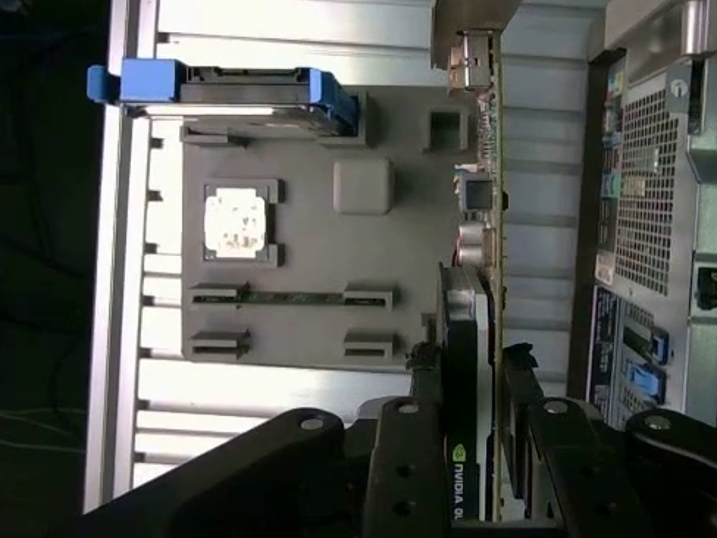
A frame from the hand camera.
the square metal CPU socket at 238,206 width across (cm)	4.9
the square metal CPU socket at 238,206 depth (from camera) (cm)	41.5
